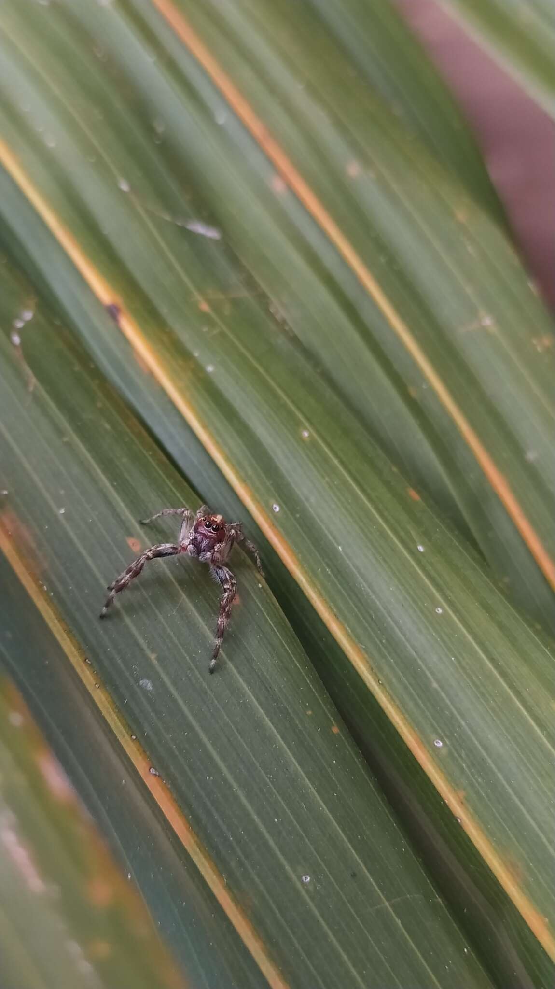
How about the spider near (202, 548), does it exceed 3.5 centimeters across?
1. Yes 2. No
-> 2
